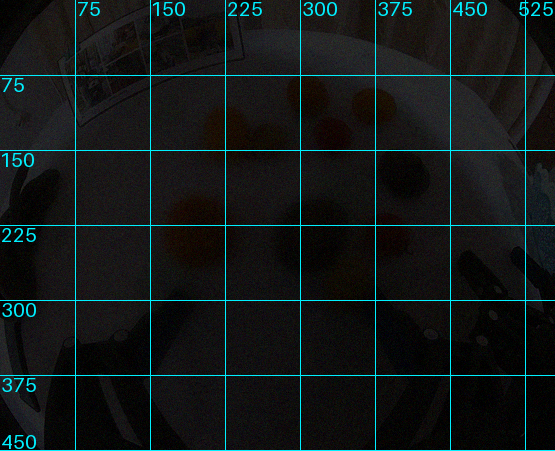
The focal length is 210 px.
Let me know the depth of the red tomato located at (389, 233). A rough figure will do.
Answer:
approximately 105 millimeters
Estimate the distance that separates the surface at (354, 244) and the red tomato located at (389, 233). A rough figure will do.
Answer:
approximately 25 millimeters
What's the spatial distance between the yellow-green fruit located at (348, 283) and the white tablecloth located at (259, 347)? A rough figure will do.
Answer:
approximately 57 millimeters
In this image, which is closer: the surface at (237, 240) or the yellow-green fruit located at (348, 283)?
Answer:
the yellow-green fruit located at (348, 283)
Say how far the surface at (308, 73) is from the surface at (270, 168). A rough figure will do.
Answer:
approximately 177 millimeters
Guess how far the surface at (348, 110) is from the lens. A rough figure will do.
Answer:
approximately 181 millimeters
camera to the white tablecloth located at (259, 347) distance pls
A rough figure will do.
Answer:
approximately 100 millimeters
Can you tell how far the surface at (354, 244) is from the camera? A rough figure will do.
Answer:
approximately 124 millimeters
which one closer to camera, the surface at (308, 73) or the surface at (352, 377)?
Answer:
the surface at (352, 377)
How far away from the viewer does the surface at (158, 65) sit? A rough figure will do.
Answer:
approximately 205 millimeters
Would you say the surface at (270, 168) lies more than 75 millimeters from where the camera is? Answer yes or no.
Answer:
yes
